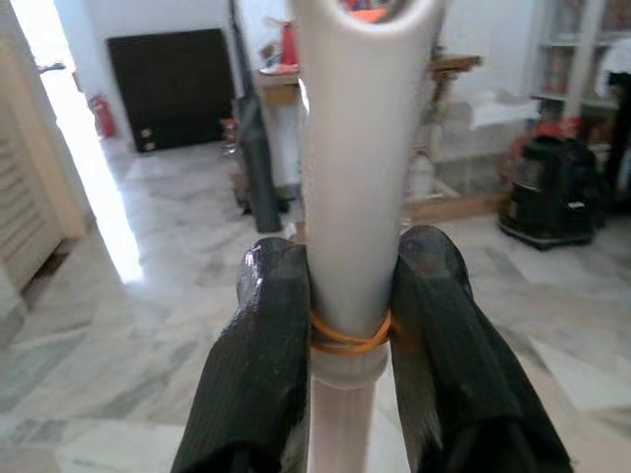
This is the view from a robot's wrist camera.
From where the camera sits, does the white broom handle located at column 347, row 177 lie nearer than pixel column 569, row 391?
yes
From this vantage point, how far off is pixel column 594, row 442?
About 90.0 cm from the camera.
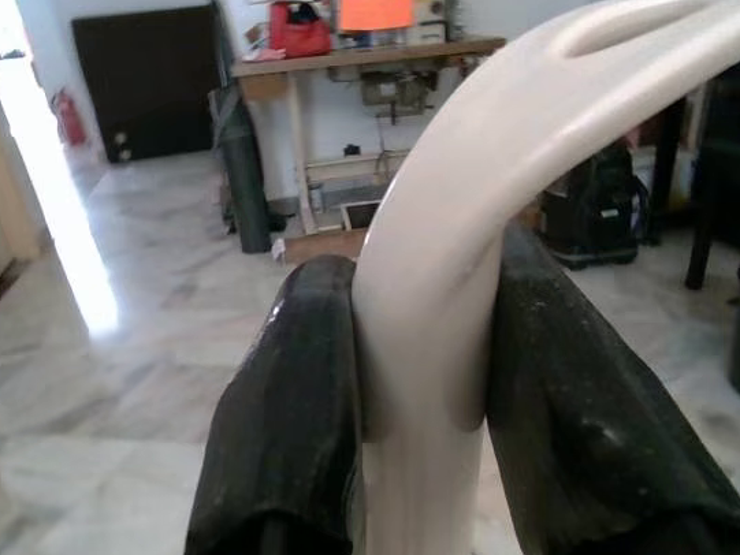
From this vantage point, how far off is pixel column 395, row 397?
About 7.7 cm from the camera.
